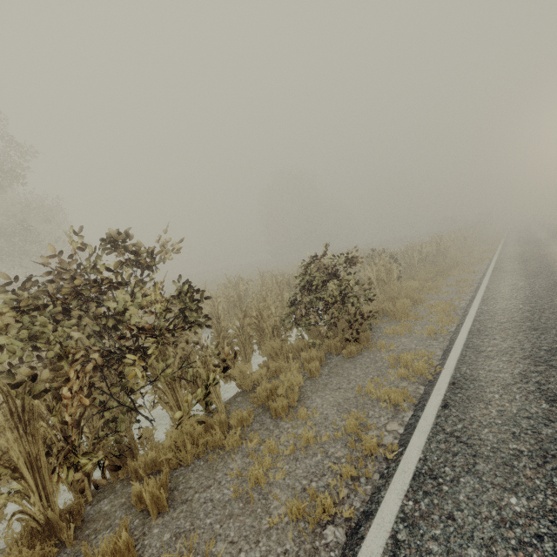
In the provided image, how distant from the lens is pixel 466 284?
11.7m

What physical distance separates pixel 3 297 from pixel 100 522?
3.22 m

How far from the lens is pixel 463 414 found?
145 inches

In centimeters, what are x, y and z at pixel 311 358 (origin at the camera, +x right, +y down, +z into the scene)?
(76, 184, 645)

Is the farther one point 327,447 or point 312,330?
point 312,330

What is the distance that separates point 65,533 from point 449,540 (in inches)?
149

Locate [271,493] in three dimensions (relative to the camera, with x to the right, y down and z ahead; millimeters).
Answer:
(-74, 2429, 3141)

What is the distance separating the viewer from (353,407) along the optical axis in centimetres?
455

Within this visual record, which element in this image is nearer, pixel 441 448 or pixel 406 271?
pixel 441 448

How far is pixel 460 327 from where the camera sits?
22.3ft

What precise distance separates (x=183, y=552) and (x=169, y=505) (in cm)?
67

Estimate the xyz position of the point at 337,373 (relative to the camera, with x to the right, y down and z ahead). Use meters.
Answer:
(1.23, 1.99, 5.81)

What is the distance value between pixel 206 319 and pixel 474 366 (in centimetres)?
493

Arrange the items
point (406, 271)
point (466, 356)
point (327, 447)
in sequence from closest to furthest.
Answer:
1. point (327, 447)
2. point (466, 356)
3. point (406, 271)

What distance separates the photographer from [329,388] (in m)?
5.28

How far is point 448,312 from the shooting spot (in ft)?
27.7

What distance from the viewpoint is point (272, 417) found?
467cm

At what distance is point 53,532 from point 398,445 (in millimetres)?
4056

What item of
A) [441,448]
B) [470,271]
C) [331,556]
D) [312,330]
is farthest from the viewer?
[470,271]

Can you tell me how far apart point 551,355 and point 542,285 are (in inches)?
220

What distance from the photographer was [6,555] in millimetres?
2834

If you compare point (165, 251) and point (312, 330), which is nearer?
point (165, 251)
